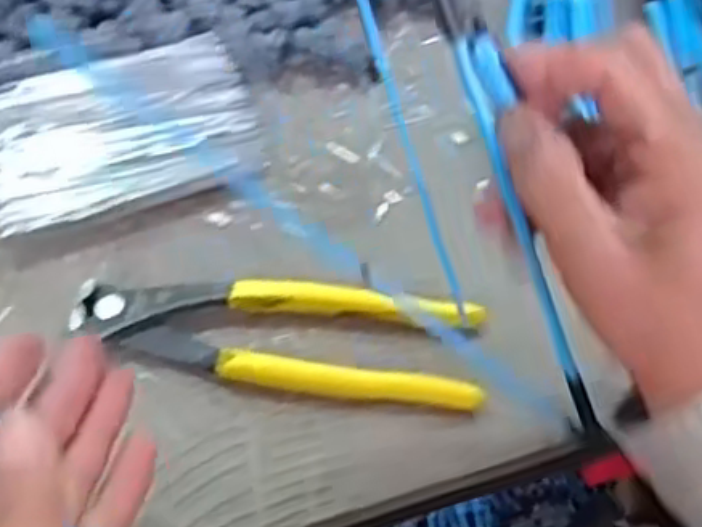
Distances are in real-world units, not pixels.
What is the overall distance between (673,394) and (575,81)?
0.341 feet

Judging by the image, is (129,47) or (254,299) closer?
(254,299)

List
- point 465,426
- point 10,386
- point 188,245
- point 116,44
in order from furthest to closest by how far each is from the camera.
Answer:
point 116,44 > point 188,245 > point 465,426 > point 10,386

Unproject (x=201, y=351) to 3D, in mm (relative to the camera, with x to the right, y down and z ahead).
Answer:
(-61, 36, 401)

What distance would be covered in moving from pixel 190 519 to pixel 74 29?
0.250 m

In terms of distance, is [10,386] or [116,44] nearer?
[10,386]

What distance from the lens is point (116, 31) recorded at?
48.0cm

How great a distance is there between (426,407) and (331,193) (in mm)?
120

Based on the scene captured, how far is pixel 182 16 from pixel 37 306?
6.52 inches

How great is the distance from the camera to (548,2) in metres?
0.517

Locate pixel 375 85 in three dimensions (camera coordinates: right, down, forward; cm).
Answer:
(1.2, -9.0, 49.3)

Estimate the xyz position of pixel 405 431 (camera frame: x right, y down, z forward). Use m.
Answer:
(0.022, 0.067, 0.387)

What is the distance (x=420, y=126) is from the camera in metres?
0.478

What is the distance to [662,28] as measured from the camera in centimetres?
50.5

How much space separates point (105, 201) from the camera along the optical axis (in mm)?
443

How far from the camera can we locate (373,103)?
19.27 inches

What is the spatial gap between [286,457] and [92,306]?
0.101 m

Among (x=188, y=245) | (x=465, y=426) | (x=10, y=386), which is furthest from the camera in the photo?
(x=188, y=245)

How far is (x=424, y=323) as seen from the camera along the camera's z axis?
412 mm

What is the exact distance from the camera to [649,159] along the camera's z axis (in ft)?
0.953

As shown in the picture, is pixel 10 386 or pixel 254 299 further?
pixel 254 299

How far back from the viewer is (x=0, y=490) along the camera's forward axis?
263 mm

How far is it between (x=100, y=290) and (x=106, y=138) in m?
0.083
